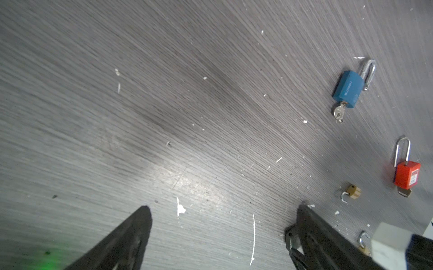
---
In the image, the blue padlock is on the right.
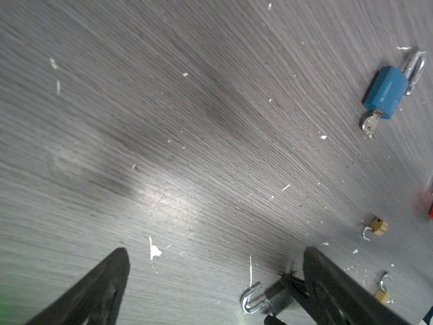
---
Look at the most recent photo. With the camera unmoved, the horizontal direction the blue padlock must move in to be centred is left.
